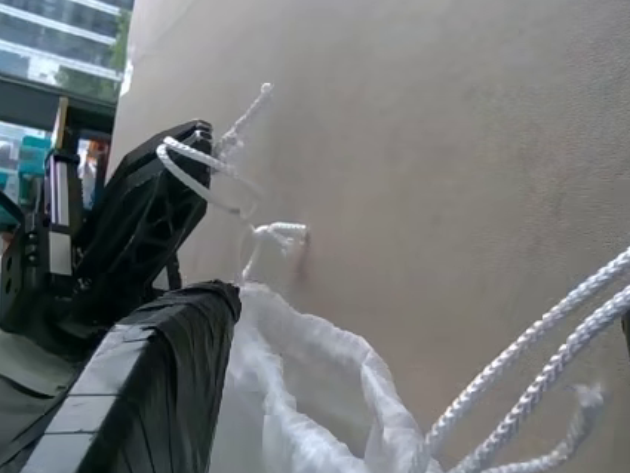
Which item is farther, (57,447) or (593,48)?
(593,48)

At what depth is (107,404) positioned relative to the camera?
6.3cm

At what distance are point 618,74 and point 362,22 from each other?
0.13 meters

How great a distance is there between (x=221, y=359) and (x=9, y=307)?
148mm

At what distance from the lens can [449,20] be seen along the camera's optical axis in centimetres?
18.1

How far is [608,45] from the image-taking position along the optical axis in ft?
0.41

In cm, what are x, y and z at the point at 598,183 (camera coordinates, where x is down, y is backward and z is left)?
(-1.2, -12.3, -6.1)

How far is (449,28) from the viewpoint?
18.0 centimetres

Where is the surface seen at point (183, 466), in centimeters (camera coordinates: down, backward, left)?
(3.0, -7.7, 1.7)

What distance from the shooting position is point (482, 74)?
0.16m

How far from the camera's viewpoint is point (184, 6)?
1.681ft

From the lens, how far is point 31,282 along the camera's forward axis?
0.674 feet

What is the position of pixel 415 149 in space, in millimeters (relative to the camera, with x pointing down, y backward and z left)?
(-27, -185, -32)

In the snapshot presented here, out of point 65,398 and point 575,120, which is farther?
point 575,120

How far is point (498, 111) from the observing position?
6.06 inches

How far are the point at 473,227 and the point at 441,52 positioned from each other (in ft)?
0.20

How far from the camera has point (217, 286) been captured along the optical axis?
0.339 feet

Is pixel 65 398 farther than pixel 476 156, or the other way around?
pixel 476 156

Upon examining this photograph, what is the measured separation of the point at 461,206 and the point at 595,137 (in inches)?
1.69

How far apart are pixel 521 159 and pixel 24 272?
165 mm

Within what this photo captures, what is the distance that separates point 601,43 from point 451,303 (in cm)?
7.3
